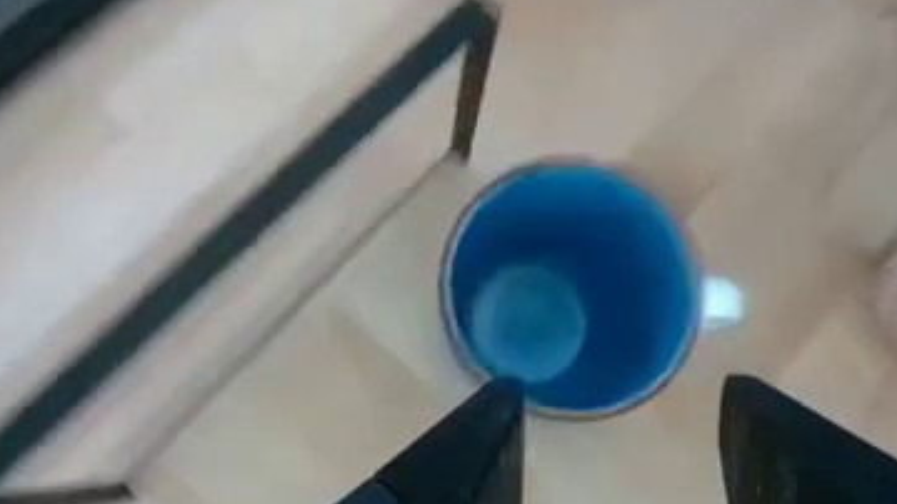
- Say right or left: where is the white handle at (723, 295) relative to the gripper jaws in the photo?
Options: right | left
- right
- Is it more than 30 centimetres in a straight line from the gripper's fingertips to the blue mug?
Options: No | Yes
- No
